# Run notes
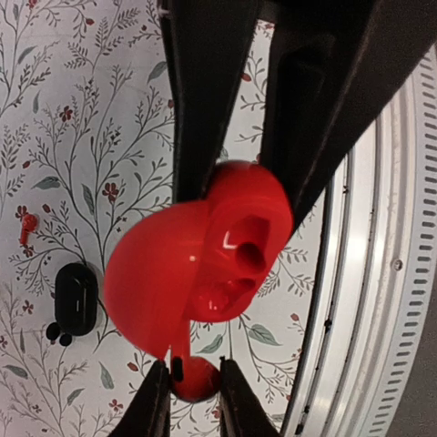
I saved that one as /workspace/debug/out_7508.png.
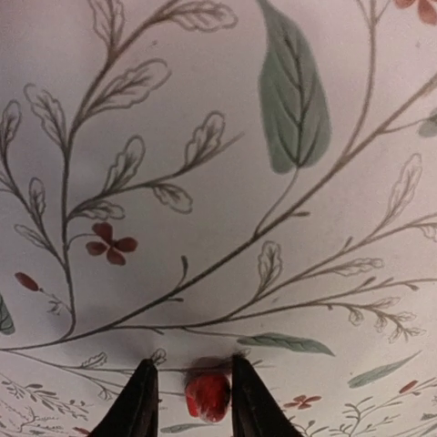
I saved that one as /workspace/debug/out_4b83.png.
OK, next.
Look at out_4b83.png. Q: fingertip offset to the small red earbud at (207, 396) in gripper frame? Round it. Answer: 0 centimetres right / 1 centimetre down / 0 centimetres back.
